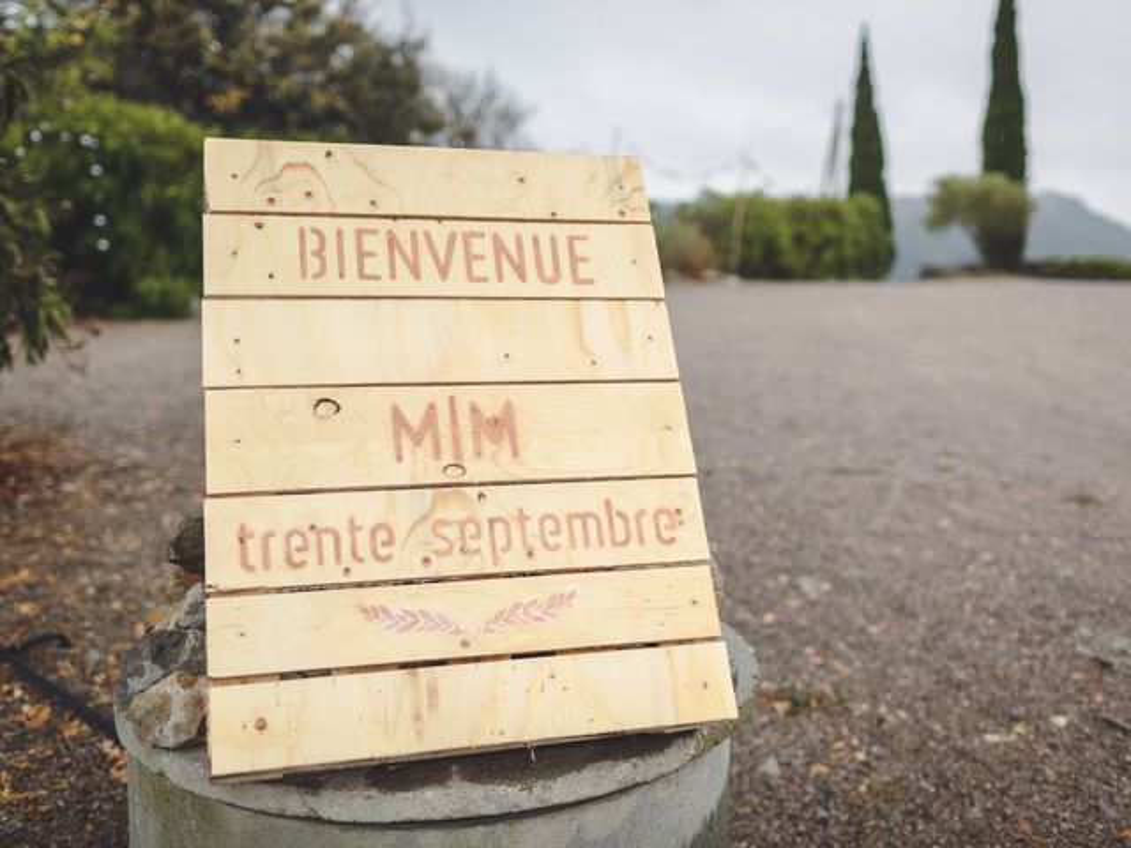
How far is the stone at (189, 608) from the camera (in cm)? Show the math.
Endpoints: (196, 582), (196, 629)
Actual span ≈ 10.6 cm
Apparent span = 629 − 582 = 47 px
Focal length ≈ 920 px
Distance from the camera = focal length × actual span ÷ apparent span = 920 × 10.6 ÷ 47 = 207.5 cm
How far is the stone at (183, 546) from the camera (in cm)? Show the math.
Endpoints: (188, 516), (188, 574)
Actual span ≈ 14.3 cm
Apparent span = 574 − 516 = 58 px
Distance from the camera = focal length × actual span ÷ apparent span = 920 × 14.3 ÷ 58 = 226.8 cm
